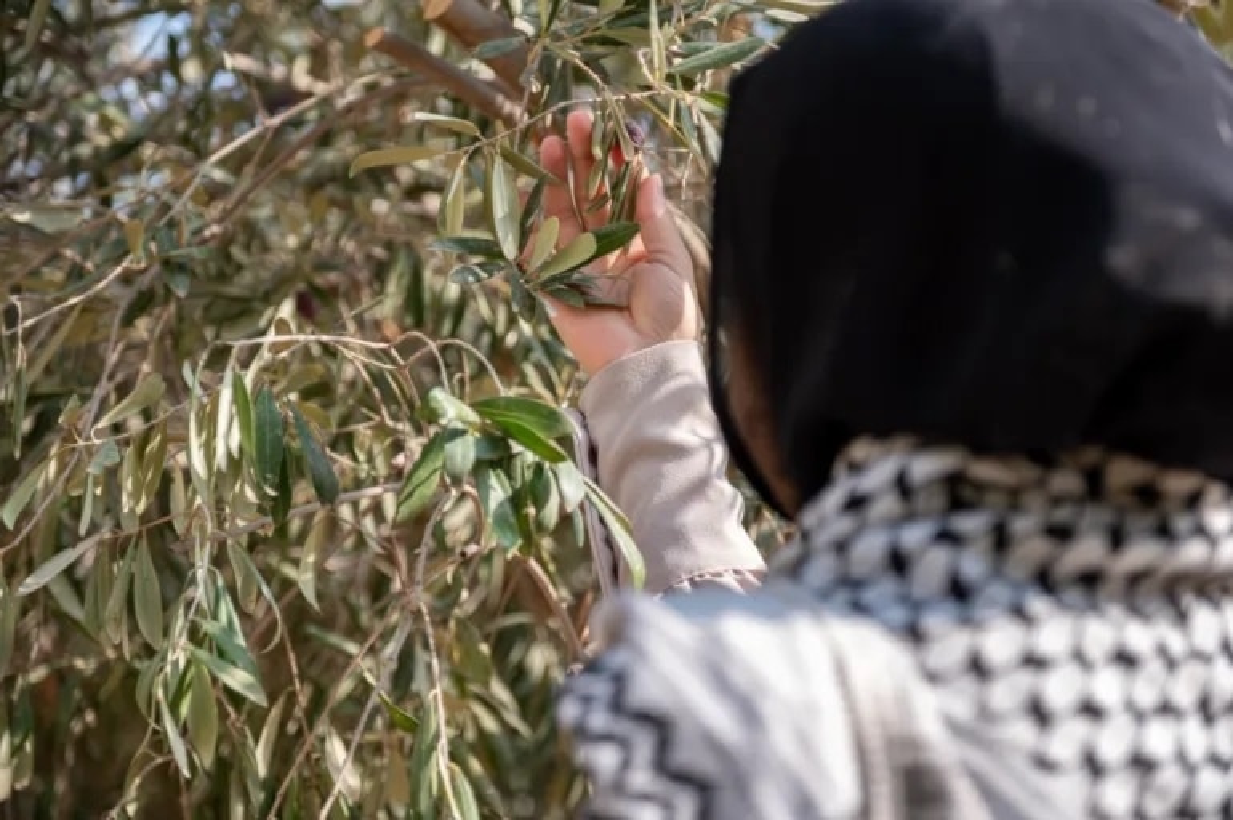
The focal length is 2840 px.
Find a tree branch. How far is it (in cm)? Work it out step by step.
Location: (445, 76)
Endpoints: (369, 32), (524, 119)
Size in pixels = √((524 − 369)² + (119 − 32)²) = 178 px
Physical size ≈ 14.2 cm
Depth = focal length × physical size ÷ size in pixels = 2840 × 14.2 ÷ 178 = 226.6 cm
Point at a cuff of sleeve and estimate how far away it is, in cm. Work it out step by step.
Location: (638, 380)
Endpoints: (582, 410), (700, 345)
Size in pixels = √((700 − 582)² + (410 − 345)²) = 135 px
Physical size ≈ 8.0 cm
Depth = focal length × physical size ÷ size in pixels = 2840 × 8.0 ÷ 135 = 168.3 cm
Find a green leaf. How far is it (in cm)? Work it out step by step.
Location: (148, 596)
Endpoints: (141, 540), (154, 647)
Size in pixels = √((154 − 141)² + (647 − 540)²) = 108 px
Physical size ≈ 7.4 cm
Depth = focal length × physical size ÷ size in pixels = 2840 × 7.4 ÷ 108 = 194.6 cm
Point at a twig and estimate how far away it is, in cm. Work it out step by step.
Location: (309, 141)
Endpoints: (212, 226), (423, 80)
Size in pixels = √((423 − 212)² + (226 − 80)²) = 257 px
Physical size ≈ 21.5 cm
Depth = focal length × physical size ÷ size in pixels = 2840 × 21.5 ÷ 257 = 237.6 cm
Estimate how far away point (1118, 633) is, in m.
1.26
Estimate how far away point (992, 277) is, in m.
1.25
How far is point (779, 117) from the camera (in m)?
1.32
